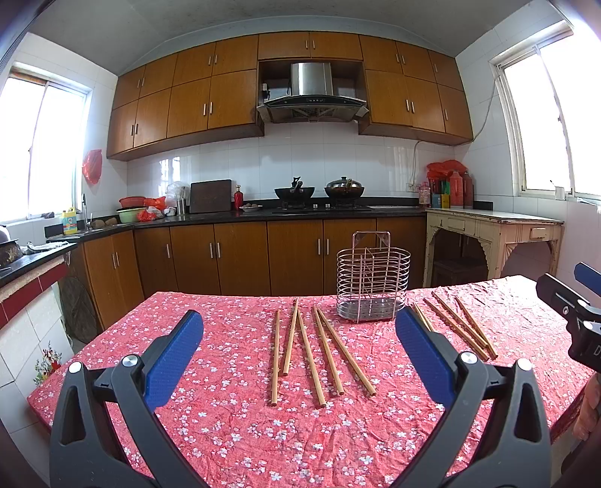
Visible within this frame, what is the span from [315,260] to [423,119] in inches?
60.01

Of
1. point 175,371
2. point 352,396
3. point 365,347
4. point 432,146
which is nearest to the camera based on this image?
point 175,371

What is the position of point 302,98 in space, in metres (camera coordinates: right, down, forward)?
(0.020, -1.078, 1.486)

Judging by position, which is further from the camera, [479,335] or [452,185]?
[452,185]

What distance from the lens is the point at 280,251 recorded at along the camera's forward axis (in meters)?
1.569

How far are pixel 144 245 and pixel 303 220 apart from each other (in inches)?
50.12

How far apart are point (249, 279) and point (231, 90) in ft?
4.959

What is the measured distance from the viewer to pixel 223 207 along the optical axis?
198.6 centimetres

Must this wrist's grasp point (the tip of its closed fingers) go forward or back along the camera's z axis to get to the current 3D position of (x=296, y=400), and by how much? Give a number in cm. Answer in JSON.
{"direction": "forward", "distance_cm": 10.9}

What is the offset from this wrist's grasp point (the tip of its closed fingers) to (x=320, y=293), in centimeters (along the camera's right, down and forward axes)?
(15.1, 32.2, 150.4)

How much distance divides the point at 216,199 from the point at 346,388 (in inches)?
78.72

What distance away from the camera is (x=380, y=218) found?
1.533m

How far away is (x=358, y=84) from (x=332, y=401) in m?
2.278

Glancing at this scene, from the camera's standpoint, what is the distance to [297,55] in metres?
1.470

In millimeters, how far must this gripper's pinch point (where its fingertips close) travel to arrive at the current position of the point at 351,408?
195

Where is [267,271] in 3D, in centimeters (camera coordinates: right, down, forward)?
(-22.7, 19.4, 159.4)

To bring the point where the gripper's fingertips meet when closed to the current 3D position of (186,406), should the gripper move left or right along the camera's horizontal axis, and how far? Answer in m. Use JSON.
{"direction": "left", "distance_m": 0.140}

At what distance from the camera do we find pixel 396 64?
147.2cm

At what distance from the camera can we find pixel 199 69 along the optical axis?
147.0cm

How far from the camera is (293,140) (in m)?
1.971

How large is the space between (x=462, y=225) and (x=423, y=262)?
0.599m

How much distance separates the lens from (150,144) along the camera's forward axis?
162.7 centimetres

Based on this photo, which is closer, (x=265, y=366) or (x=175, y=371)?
(x=175, y=371)

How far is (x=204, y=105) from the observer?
154.7 centimetres

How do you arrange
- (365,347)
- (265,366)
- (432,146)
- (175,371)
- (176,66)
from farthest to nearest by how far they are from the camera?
1. (432,146)
2. (176,66)
3. (365,347)
4. (265,366)
5. (175,371)

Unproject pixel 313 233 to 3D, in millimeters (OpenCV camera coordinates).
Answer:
(88, -70, 1548)
